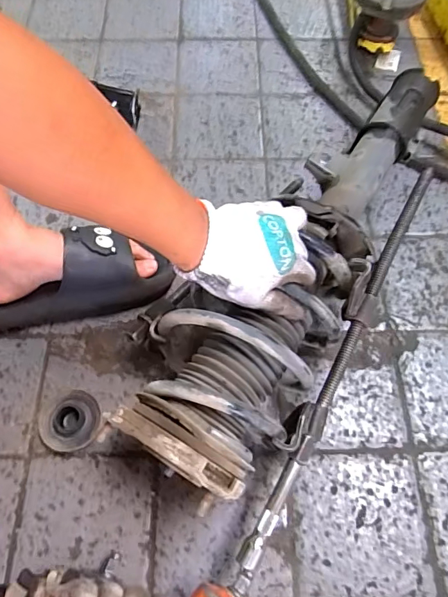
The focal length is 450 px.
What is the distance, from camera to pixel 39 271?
56.7cm

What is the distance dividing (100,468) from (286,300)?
30.1 centimetres

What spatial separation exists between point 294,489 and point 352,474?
7.1 centimetres

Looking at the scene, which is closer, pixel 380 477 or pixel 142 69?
pixel 380 477

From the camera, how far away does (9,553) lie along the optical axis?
49.6cm

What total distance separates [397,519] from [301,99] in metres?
0.677

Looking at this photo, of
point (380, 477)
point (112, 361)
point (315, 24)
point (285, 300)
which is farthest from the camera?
point (315, 24)

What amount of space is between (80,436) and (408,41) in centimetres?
91.4

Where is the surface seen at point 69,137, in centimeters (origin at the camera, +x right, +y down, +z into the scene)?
(-9.5, -9.9, 27.7)

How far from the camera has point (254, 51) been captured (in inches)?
33.96

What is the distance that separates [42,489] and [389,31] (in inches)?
36.16

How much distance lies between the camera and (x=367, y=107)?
0.801 metres

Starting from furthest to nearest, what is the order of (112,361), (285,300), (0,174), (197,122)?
(197,122) → (112,361) → (285,300) → (0,174)

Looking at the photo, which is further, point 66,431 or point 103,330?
point 103,330

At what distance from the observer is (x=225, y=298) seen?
1.439 ft

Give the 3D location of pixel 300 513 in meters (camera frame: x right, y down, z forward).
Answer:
(0.088, 0.247, 0.518)

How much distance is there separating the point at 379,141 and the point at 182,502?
0.508 meters

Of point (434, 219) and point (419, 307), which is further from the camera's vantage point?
point (434, 219)

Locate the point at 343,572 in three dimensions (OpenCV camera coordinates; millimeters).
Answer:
(130, 299, 492)

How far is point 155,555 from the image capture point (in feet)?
1.632

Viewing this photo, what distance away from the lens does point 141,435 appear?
1.308 feet

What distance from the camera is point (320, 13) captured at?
90.1 centimetres

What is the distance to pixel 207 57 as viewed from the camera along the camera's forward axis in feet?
2.846
